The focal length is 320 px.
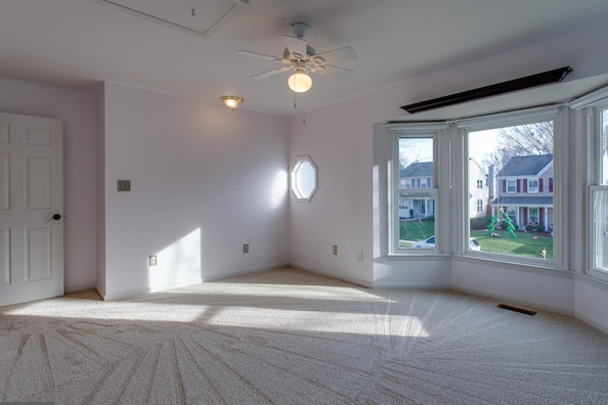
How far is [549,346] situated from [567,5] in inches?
97.1

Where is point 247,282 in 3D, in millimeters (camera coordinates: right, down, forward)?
(-750, 1067, 4277)

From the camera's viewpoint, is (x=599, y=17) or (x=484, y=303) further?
(x=484, y=303)

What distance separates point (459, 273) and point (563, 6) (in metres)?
2.70

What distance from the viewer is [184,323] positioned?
291 centimetres

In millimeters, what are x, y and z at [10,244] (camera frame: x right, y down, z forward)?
(-3105, 452, 3480)

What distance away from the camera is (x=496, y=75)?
2.96m

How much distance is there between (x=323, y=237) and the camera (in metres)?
4.64

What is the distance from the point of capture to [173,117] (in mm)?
4029

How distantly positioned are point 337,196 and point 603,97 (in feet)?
9.22

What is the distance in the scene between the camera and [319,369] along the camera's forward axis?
2.14 metres

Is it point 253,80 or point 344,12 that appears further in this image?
point 253,80

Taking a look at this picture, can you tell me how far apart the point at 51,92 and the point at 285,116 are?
9.61 feet

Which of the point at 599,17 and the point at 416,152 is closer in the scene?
the point at 599,17

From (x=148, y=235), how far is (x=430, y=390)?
3.34 m

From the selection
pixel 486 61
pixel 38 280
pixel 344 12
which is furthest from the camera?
pixel 38 280

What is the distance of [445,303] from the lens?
335 cm

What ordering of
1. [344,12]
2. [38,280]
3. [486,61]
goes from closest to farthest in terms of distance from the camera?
1. [344,12]
2. [486,61]
3. [38,280]

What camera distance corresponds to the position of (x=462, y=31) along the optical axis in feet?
8.30

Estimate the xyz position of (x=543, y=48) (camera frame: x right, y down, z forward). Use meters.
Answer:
(2.02, -1.30, 2.70)

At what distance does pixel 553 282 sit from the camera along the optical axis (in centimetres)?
306

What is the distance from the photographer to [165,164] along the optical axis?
3995 mm

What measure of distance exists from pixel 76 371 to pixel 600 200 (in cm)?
430
